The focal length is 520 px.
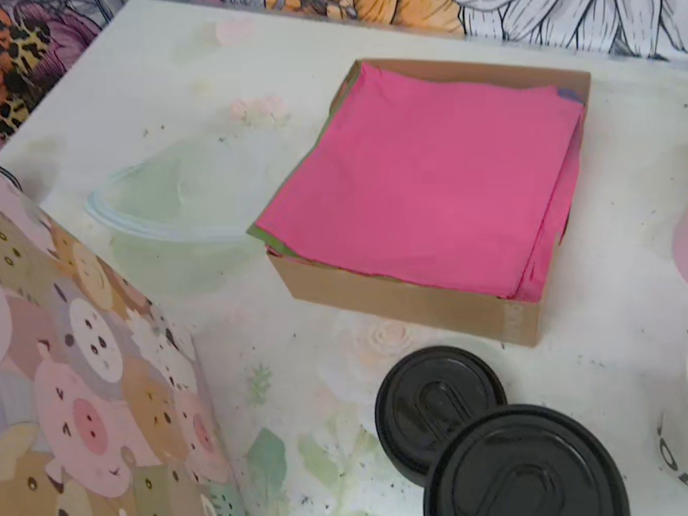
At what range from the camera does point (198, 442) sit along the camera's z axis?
0.339 metres

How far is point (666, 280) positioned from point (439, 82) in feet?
0.799

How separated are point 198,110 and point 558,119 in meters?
0.382

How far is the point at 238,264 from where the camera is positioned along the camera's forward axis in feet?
1.553

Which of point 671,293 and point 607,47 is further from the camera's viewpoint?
point 607,47

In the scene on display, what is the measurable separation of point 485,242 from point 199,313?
9.74 inches

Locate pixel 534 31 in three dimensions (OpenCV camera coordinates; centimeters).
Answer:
(20.0, -21.5, 54.9)

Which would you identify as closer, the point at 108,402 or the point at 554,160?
the point at 108,402

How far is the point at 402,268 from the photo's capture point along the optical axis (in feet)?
1.226

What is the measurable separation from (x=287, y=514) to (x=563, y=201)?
0.290m

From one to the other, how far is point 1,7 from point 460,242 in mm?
626

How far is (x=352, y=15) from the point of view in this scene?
25.54 inches

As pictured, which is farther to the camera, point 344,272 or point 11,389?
point 344,272

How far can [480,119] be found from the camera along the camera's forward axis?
0.428 meters

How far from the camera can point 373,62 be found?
487 mm

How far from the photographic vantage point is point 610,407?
0.322 meters

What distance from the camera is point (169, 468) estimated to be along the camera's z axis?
0.929 feet

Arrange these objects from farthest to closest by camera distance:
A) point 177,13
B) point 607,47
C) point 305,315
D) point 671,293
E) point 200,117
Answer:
point 177,13 → point 200,117 → point 607,47 → point 305,315 → point 671,293

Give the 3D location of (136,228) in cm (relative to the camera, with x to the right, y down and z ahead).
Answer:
(-19.7, -2.2, 53.1)

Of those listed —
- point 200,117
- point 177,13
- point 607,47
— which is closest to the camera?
point 607,47

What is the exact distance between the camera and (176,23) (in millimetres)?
710

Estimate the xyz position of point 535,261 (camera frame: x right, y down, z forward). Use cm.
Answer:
(13.8, 0.3, 35.7)

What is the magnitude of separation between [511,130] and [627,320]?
0.164 m
